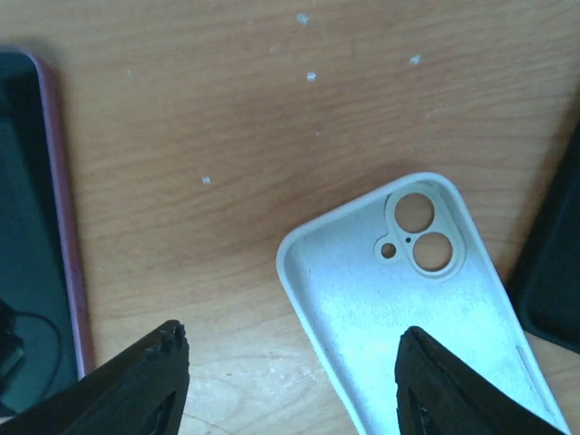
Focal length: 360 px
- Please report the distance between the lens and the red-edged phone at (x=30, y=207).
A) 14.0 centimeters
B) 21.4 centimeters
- A)
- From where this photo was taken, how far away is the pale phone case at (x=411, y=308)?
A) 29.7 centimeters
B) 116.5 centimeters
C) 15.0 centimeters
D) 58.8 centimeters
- C)
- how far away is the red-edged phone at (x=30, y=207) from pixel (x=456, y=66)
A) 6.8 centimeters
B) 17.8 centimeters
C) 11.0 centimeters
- B)
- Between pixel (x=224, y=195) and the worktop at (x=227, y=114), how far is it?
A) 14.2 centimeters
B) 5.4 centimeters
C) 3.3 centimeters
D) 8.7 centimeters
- C)
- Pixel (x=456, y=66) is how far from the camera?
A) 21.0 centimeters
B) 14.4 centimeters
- B)
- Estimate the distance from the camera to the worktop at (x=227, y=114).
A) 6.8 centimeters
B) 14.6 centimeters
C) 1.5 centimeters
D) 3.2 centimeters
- B)
